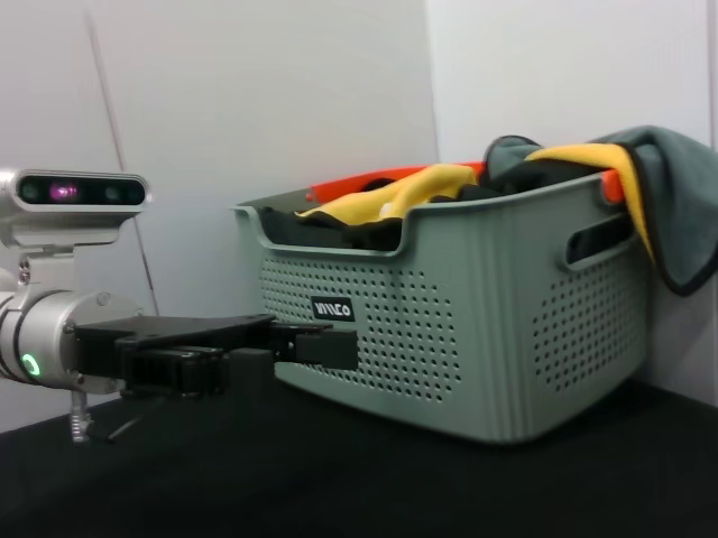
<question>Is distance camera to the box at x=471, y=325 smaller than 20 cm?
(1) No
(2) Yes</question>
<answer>1</answer>
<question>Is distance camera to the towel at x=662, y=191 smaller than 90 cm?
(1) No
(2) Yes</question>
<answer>2</answer>
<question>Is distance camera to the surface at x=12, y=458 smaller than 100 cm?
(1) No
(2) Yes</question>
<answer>2</answer>
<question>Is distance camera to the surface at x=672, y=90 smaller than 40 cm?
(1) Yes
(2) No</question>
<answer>2</answer>
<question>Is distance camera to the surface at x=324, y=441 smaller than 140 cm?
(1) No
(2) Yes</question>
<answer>2</answer>
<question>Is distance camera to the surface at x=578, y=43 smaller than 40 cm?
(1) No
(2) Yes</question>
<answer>1</answer>
